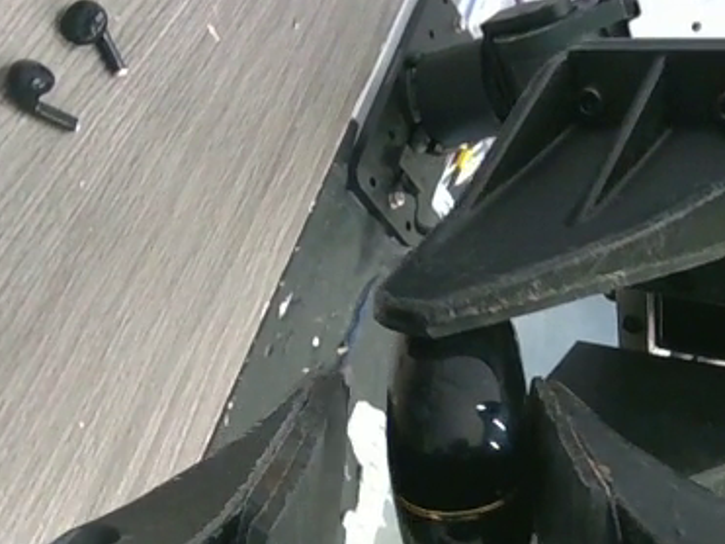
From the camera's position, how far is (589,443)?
0.098m

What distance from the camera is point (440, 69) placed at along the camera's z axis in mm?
474

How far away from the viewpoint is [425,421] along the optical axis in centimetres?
11.3

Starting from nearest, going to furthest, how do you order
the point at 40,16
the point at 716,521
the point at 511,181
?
1. the point at 716,521
2. the point at 511,181
3. the point at 40,16

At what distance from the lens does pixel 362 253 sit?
1.484ft

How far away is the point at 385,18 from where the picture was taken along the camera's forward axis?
0.506 metres

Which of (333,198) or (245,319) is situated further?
(333,198)

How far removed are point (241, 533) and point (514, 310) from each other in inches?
2.38

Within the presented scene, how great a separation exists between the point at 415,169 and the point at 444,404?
38.9cm

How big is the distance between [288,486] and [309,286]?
1.054ft

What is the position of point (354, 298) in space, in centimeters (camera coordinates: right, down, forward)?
(-0.4, 1.5, 44.2)

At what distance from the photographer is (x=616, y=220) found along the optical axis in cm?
12.4

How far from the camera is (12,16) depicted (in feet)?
0.990

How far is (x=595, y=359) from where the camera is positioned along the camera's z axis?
0.181 meters

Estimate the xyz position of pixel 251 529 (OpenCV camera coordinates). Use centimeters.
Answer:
(-1.1, 2.6, 7.7)

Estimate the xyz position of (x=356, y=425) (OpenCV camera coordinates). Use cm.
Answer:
(-0.3, 8.5, 42.5)

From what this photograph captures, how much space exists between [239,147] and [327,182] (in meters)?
0.066

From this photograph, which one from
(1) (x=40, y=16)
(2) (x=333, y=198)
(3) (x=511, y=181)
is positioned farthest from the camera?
(2) (x=333, y=198)

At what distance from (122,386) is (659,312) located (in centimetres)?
21.7

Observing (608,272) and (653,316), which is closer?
(608,272)

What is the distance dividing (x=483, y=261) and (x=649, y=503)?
54mm

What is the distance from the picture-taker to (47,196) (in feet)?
0.993
